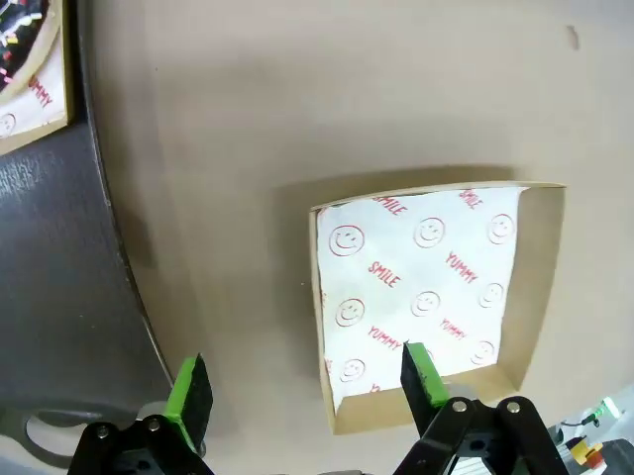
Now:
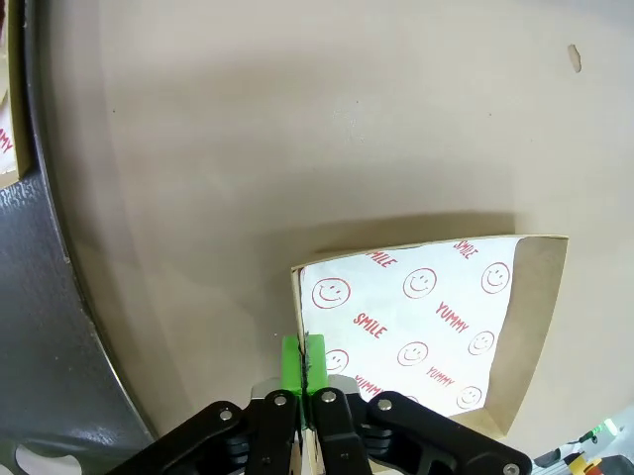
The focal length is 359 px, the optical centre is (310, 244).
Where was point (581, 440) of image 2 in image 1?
[583, 423]
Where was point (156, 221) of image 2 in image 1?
[192, 170]
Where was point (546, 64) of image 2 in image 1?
[543, 40]
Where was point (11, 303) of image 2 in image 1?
[37, 257]
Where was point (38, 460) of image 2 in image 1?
[47, 432]
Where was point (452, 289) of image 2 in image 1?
[460, 239]
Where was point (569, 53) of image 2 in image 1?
[566, 34]
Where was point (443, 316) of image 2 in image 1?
[452, 265]
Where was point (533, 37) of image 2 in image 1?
[531, 16]
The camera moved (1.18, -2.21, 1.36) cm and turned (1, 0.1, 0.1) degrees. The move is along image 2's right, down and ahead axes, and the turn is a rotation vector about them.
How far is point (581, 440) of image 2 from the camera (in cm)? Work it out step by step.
Same point in image 1: (583, 423)
Lens distortion: too large to triangulate
Estimated depth ≈ 47.6 cm
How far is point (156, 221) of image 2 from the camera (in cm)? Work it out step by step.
Same point in image 1: (192, 170)
Lens distortion: too large to triangulate
Estimated depth ≈ 15.0 cm
